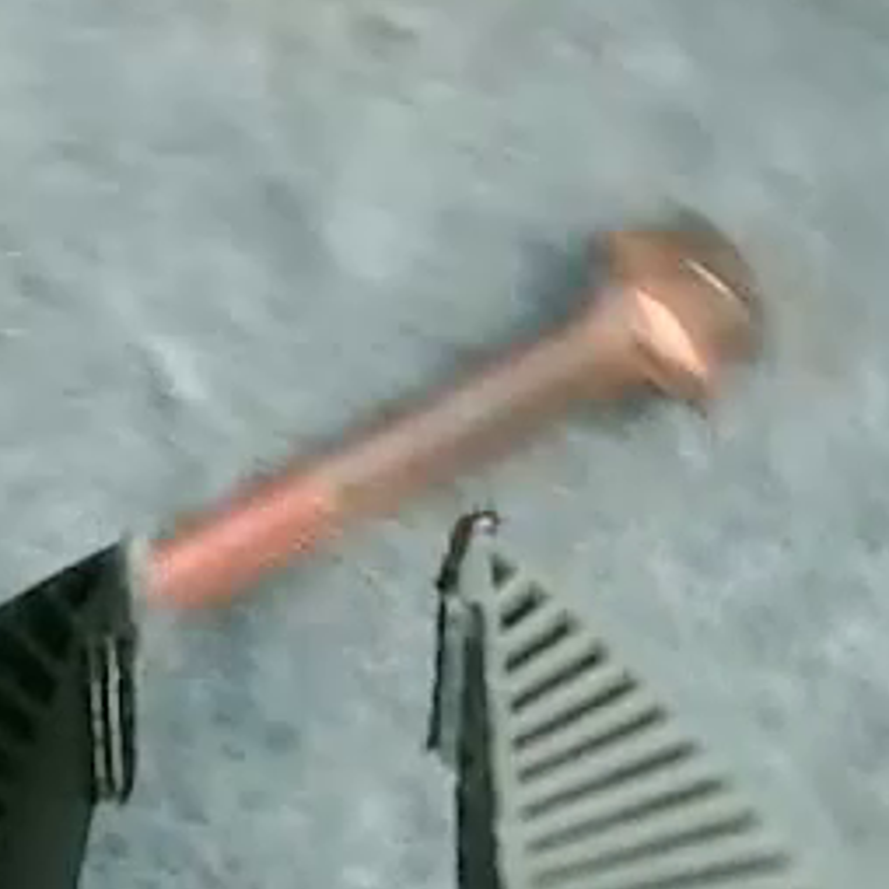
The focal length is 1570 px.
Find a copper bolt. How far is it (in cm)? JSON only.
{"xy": [670, 323], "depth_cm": 15.6}
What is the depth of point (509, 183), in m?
0.166
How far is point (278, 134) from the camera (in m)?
0.172
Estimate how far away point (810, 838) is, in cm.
17.4
